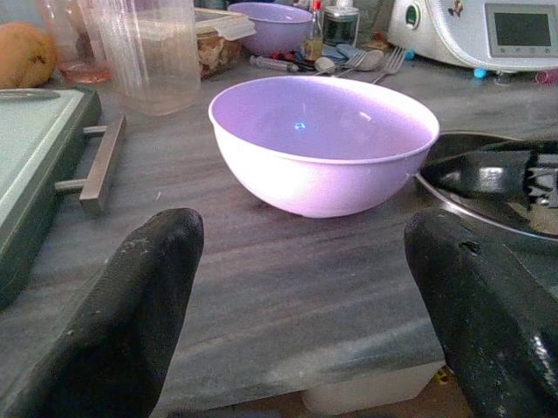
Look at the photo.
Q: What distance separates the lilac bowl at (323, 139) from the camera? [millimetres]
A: About 274 millimetres.
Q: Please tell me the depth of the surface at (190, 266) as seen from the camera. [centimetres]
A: About 9.1 centimetres.
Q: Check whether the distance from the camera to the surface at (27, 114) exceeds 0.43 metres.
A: No.
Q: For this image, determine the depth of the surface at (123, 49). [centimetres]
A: About 32.2 centimetres.
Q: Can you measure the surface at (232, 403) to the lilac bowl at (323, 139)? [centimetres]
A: About 19.4 centimetres.
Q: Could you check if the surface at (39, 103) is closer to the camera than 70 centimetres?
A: Yes.
